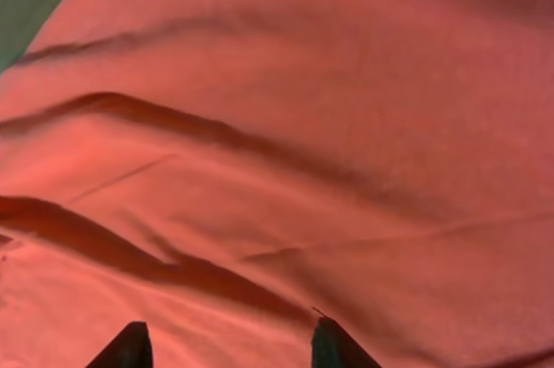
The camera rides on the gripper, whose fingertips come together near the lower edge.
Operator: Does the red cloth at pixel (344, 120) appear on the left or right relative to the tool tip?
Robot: right
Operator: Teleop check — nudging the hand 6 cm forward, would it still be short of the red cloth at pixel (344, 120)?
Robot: Yes.
